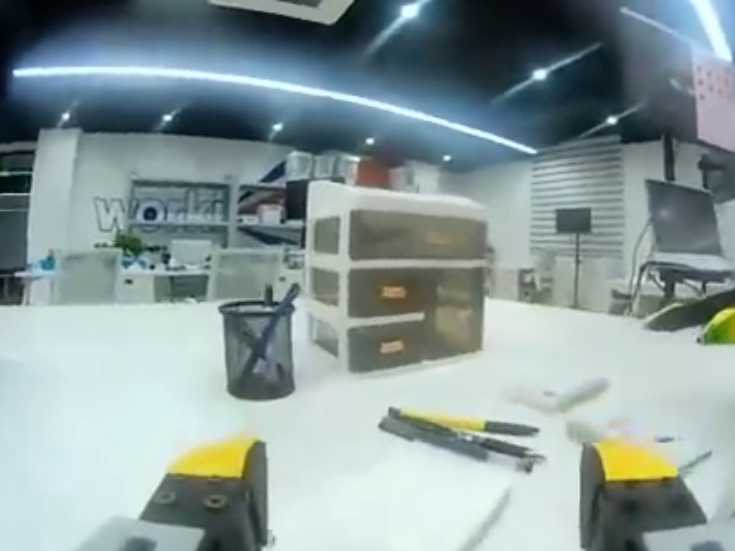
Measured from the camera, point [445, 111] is 439.4 centimeters away.
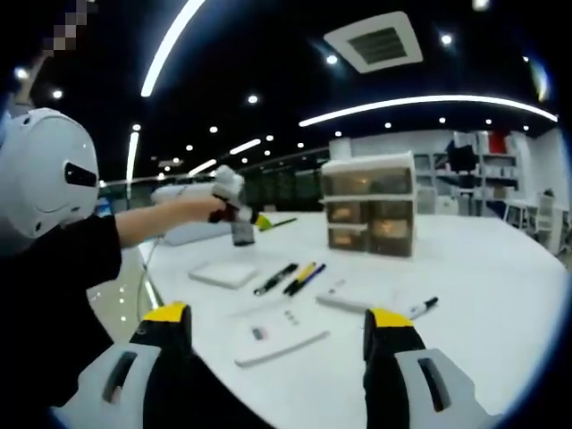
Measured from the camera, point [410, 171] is 32.2 centimeters away.
